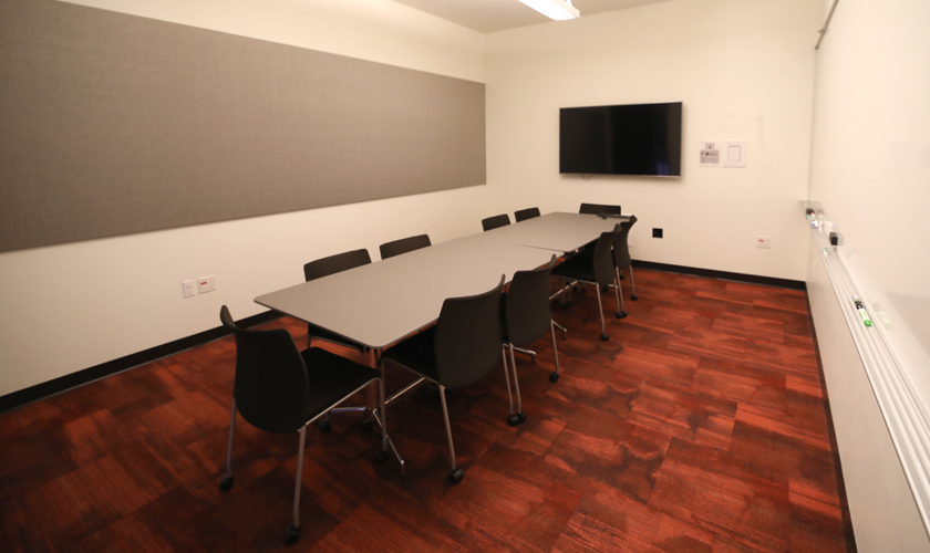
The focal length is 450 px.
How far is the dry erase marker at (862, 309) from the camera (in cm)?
166.0
